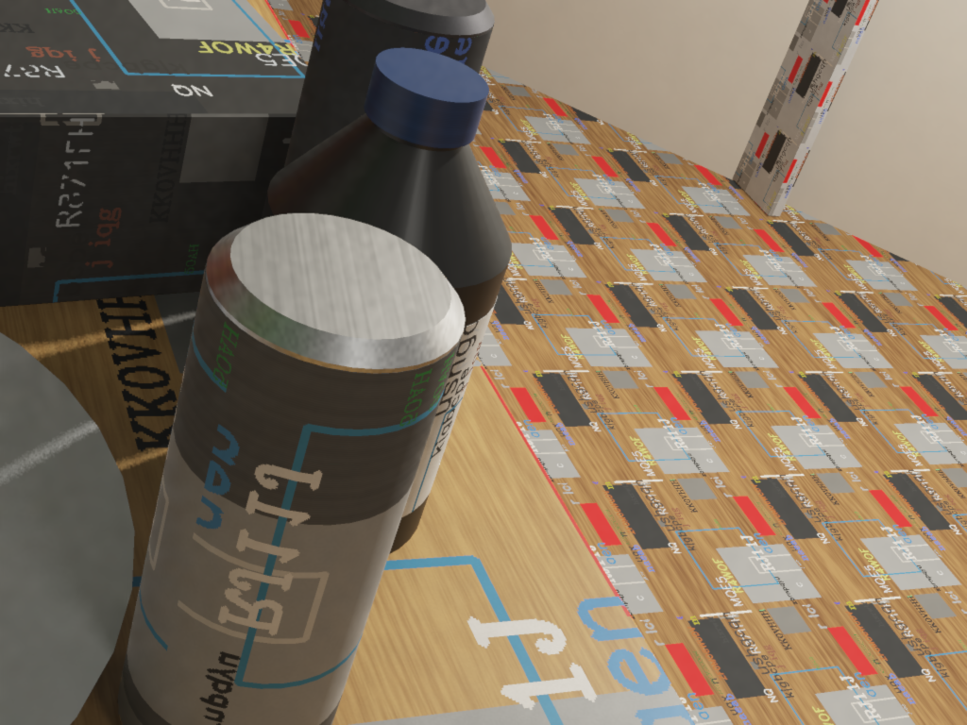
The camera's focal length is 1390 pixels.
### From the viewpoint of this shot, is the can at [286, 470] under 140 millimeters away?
Nope

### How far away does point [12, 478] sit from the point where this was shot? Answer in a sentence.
Looking through the camera, point [12, 478] is about 379 millimeters away.

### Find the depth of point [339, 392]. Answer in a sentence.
The camera sees point [339, 392] at a depth of 262 millimeters.

